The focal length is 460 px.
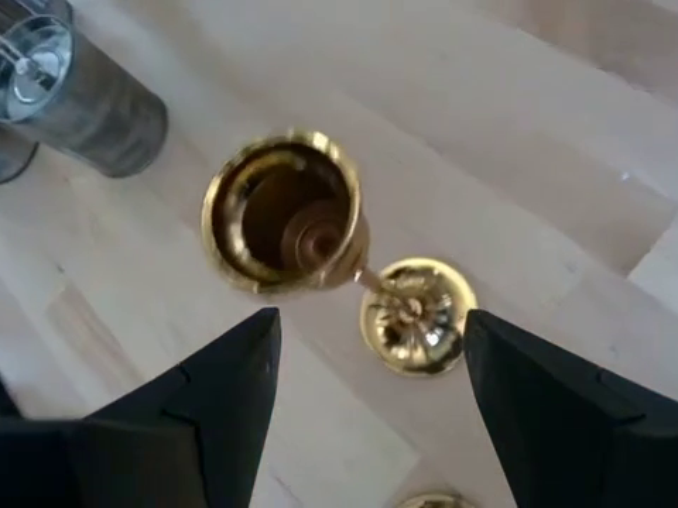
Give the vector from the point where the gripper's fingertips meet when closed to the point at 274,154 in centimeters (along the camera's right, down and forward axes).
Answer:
(-2.3, -3.8, -1.7)

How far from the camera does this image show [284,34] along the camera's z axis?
13.32 inches

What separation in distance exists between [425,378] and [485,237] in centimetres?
8.6

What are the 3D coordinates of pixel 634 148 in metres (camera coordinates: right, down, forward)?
(0.161, -0.057, 0.248)

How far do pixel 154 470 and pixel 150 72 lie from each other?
15.42 inches

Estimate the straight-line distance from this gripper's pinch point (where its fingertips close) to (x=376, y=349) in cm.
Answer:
15.9

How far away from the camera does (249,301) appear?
0.298m

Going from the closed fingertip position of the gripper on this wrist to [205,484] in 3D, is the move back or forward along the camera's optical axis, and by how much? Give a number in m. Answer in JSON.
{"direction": "back", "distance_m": 0.048}

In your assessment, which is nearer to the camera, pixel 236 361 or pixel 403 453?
pixel 236 361

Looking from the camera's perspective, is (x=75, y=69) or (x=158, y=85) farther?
(x=158, y=85)

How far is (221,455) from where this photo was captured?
0.218 ft

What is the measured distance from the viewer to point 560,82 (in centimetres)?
26.8

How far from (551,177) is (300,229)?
208mm

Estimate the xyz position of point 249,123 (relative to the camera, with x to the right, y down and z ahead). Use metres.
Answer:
(-0.065, -0.095, 0.330)

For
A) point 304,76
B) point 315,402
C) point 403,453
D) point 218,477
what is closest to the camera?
point 218,477

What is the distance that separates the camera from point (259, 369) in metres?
0.085

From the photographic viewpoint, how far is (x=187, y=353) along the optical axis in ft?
0.993

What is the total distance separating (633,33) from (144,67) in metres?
0.351

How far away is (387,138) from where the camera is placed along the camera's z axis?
29.4 centimetres

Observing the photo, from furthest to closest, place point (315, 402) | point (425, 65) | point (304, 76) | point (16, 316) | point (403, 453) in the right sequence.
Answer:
1. point (16, 316)
2. point (304, 76)
3. point (425, 65)
4. point (315, 402)
5. point (403, 453)

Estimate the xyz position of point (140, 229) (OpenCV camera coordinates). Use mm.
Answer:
(-148, -18, 338)

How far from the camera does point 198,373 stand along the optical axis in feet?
0.233

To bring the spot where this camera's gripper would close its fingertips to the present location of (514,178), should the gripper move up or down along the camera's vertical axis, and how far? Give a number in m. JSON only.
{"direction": "up", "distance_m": 0.061}

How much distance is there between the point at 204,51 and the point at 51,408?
292 mm

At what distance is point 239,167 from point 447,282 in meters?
0.189

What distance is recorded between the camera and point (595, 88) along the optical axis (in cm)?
26.1

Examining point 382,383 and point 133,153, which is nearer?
point 382,383
